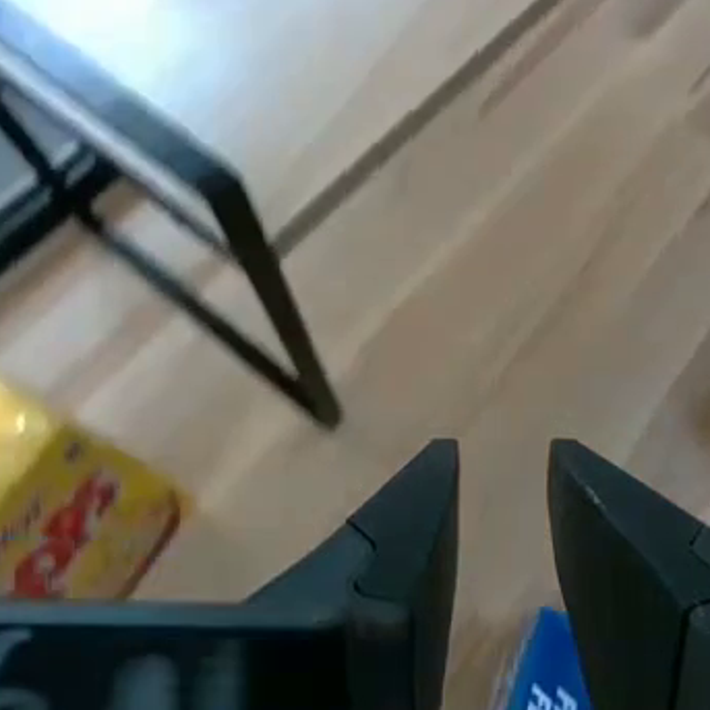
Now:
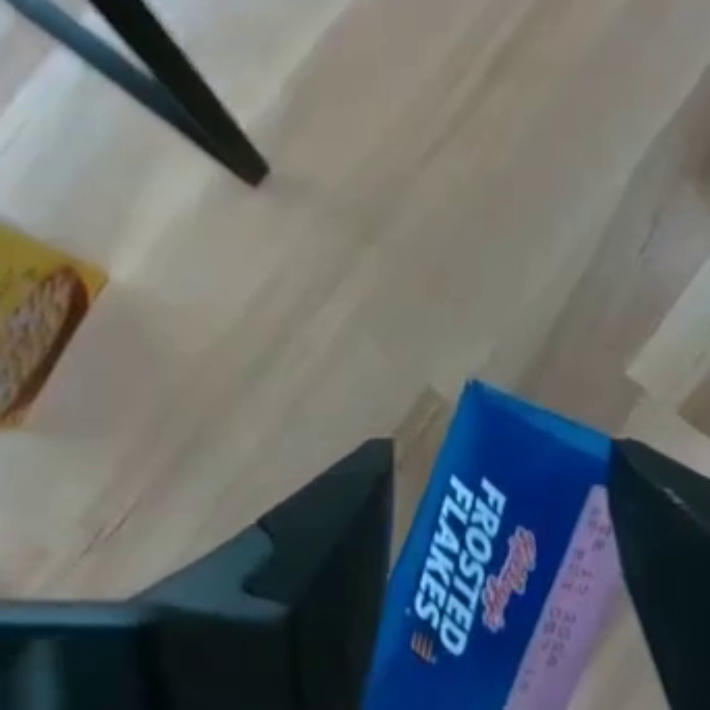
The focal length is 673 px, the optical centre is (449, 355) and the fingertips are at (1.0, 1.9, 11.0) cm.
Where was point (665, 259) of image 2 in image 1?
[678, 497]
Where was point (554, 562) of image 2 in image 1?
out of view
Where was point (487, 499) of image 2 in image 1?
[562, 706]
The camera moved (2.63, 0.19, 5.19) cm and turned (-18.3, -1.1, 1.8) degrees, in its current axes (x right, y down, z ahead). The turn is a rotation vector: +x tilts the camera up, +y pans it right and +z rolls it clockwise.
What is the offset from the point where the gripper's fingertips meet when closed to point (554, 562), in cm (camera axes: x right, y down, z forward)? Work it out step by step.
In image 1: out of view, so can't triangulate
Depth by eye ≈ 12.8 cm
Right of the camera = (x − centre x) × depth ÷ focal length = (554 − 449) × 12.8 ÷ 673 = 2.0 cm
Down from the camera = (y − centre y) × depth ÷ focal length = (562 − 355) × 12.8 ÷ 673 = 3.9 cm
From the fingertips = (right, down, depth) − fingertips = (2.0, 3.9, 12.8) − (1.0, 1.9, 11.0) = (1.0, 2.0, 1.8) cm
Is that point where the fingertips would close? no
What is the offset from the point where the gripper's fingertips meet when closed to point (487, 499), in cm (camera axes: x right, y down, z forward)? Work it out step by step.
In image 1: (562, 706)
Lens distortion: small
Without the rotation = (562, 706) rotated by (18.3, 1.1, -1.8) degrees = (570, 462)
Disparity in x = 570 − 487 = 83 px
Pixels from centre = 570 − 449 = 121 px
Depth = (focal length × move right − pixels from centre × move ahead) ÷ disparity = (673 × 2.63 − 121 × 5.19) ÷ 83 = (1769.99 − 627.99) ÷ 83 = 1142 ÷ 83 = 13.8 cm
Right of the camera = (x − centre x) × depth ÷ focal length = (487 − 449) × 13.8 ÷ 673 = 0.8 cm
Down from the camera = (y − centre y) × depth ÷ focal length = (499 − 355) × 13.8 ÷ 673 = 3.0 cm
From the fingertips = (right, down, depth) − fingertips = (0.8, 3.0, 13.8) − (1.0, 1.9, 11.0) = (-0.2, 1.1, 2.8) cm
Is that point where the fingertips would close? no
